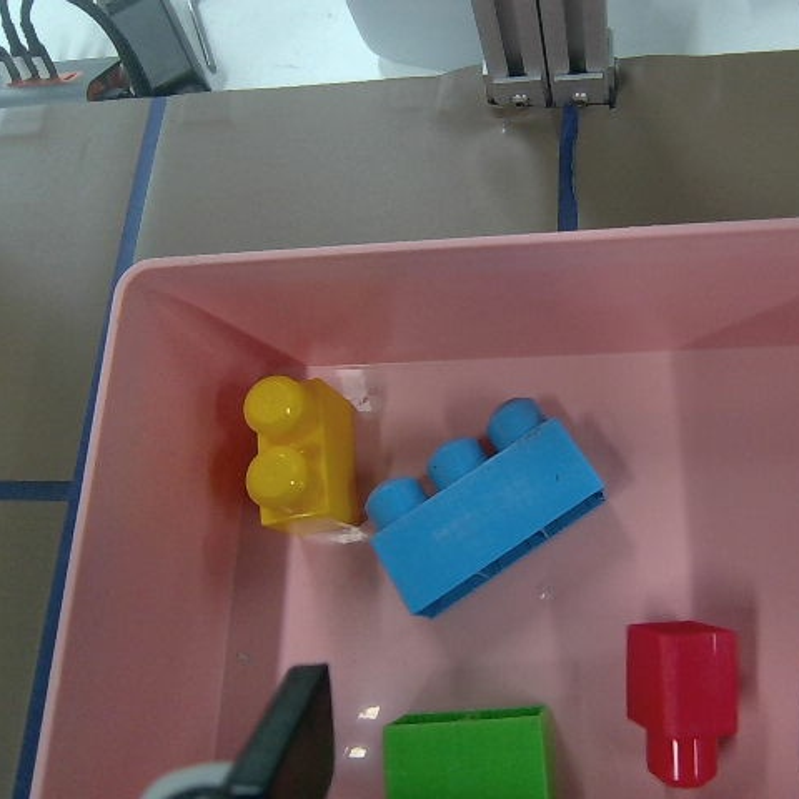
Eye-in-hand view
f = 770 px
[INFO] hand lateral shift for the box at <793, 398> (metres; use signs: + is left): -0.12
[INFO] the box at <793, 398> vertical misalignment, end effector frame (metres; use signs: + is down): -0.04
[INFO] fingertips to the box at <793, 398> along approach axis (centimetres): 20
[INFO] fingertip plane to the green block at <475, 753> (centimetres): 13
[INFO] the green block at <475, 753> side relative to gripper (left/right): left
